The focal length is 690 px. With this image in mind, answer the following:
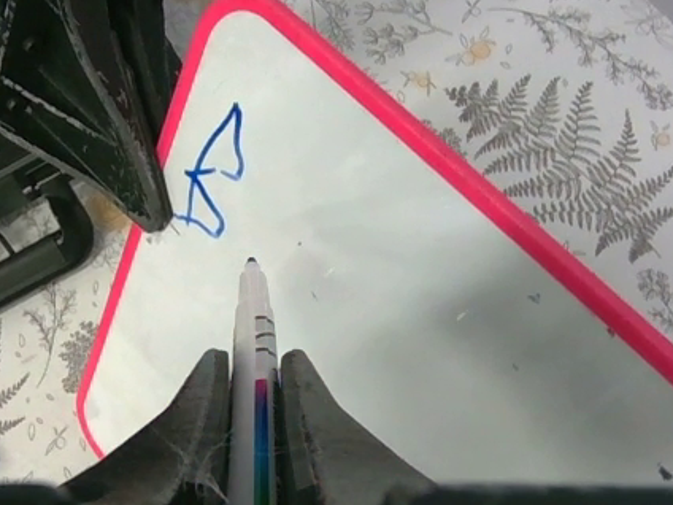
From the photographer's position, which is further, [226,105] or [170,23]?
[170,23]

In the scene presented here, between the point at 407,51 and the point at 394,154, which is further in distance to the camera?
the point at 407,51

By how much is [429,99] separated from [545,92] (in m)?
0.072

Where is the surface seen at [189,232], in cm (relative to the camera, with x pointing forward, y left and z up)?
(26.3, 5.7, 0.8)

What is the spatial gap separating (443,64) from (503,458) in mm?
325

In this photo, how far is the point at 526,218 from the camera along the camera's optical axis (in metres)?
0.177

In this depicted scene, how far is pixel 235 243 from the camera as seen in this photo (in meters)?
0.247

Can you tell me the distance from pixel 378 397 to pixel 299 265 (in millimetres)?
50

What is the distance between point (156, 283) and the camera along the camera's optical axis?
11.24 inches

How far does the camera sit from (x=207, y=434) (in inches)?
3.76

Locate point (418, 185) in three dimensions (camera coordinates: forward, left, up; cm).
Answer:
(19.4, -2.2, 1.8)

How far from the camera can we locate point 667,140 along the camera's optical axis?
0.441 meters

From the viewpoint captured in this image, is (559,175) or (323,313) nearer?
(323,313)

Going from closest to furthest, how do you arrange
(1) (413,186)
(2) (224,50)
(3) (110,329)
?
(1) (413,186) < (2) (224,50) < (3) (110,329)

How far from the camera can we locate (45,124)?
0.873 feet

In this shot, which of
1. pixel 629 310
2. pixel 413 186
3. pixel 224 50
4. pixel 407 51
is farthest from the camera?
pixel 407 51

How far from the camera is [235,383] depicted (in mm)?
133

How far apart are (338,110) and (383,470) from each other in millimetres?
138

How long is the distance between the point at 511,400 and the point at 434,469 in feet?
0.130

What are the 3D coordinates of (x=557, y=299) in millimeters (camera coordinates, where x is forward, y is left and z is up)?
(179, -55, -12)

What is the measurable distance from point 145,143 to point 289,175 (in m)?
0.066

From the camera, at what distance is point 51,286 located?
1.424ft

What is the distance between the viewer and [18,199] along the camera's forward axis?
429 millimetres
